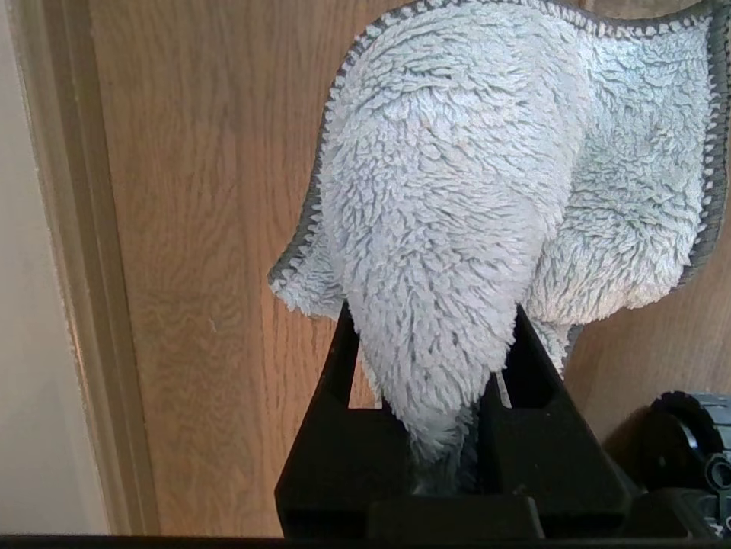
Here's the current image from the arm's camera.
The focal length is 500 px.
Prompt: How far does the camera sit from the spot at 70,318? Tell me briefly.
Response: About 43.6 centimeters from the camera.

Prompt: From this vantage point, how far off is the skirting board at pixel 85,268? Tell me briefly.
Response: Roughly 43.2 centimeters.

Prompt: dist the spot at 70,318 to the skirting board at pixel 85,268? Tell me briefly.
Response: Roughly 4.6 centimeters in a straight line.

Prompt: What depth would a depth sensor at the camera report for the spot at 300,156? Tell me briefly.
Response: 45.3 centimeters, roughly.

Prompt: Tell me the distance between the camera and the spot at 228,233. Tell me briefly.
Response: Approximately 48.1 centimeters.

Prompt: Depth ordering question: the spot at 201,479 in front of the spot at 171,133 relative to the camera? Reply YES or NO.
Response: NO

